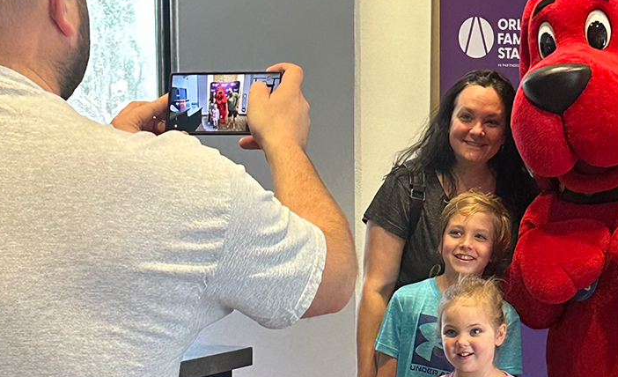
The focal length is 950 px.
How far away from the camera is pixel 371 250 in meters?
2.44

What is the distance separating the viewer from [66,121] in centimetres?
103

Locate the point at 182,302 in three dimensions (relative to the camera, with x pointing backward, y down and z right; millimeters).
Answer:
(-1027, 122, -135)

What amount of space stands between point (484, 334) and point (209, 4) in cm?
219

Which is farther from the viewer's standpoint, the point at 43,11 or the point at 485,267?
the point at 485,267

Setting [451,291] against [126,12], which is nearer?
[451,291]

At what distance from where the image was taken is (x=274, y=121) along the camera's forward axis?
133cm

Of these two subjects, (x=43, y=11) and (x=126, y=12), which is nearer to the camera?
(x=43, y=11)

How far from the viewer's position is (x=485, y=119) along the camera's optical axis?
2285 mm

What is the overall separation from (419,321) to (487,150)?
0.45m

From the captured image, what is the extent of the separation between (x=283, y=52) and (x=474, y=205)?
1.68 meters

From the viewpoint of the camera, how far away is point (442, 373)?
7.32 feet

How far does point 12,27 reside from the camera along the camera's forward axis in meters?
1.08

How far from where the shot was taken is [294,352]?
12.1 ft

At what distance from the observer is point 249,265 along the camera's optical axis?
1.05 metres

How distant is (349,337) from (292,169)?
96.6 inches

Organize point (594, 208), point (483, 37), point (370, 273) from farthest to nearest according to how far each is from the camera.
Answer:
point (483, 37)
point (370, 273)
point (594, 208)

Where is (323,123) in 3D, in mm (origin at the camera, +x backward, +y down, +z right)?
(-3610, -246, 57)

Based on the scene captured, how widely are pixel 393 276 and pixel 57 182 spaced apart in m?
1.54

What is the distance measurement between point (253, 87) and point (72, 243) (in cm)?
50

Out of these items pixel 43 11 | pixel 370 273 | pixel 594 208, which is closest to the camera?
pixel 43 11

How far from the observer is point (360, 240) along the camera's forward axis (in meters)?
3.65

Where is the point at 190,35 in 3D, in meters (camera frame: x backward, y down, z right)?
(-3.84, -0.61, -0.47)
